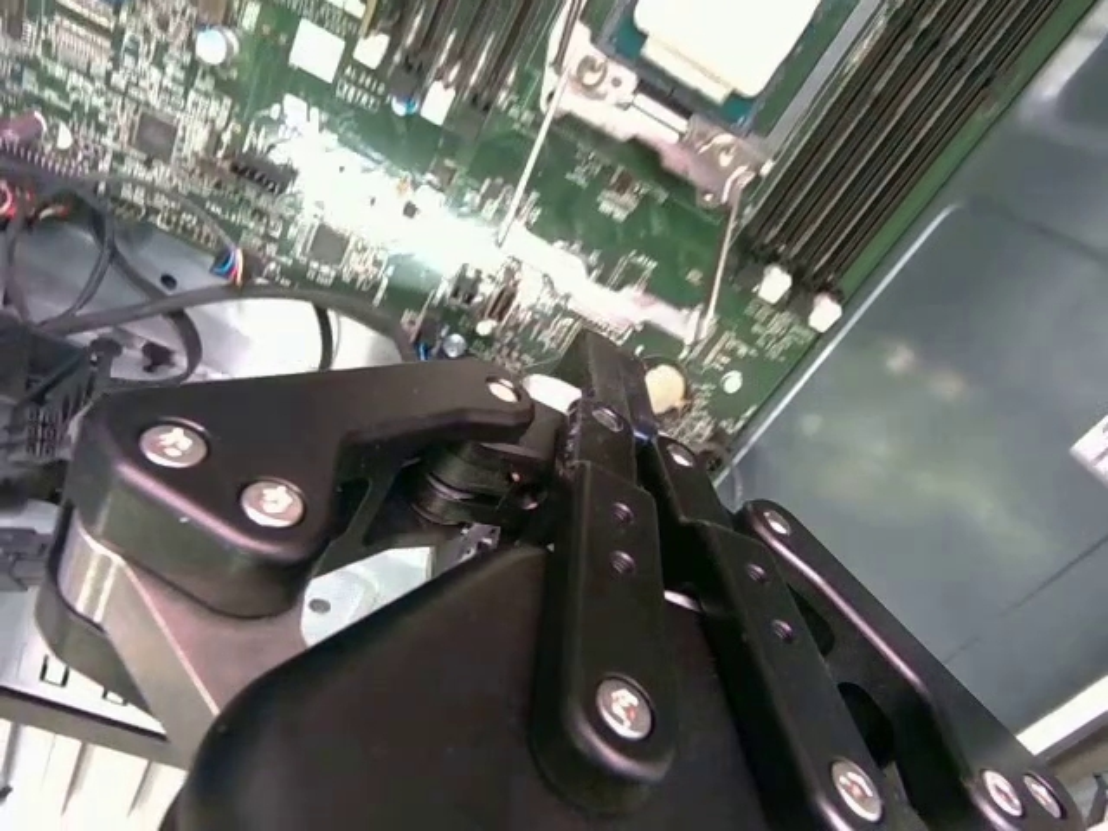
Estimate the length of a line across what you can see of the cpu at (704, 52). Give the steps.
Actual size ≈ 4.2 cm
Opposite edges: (639, 52), (788, 52)
Size in pixels = 788 - 639 = 149 px
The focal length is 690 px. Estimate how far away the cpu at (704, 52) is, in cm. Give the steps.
Distance from the camera = focal length · actual size / size in pixels = 690 · 4.2 / 149 = 19.4 cm
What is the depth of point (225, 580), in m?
0.068
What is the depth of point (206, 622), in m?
0.069
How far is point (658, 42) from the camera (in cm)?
19.0
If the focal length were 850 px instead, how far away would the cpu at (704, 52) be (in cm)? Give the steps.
Distance from the camera = focal length · actual size / size in pixels = 850 · 4.2 / 149 = 24.0 cm
